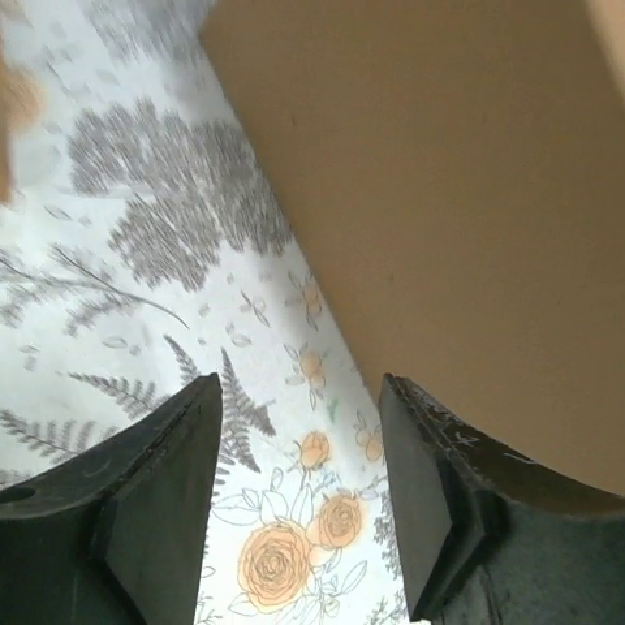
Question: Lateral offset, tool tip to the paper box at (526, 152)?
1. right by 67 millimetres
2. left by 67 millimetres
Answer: 1. right by 67 millimetres

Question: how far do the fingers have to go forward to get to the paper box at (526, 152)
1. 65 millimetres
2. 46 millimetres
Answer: 1. 65 millimetres

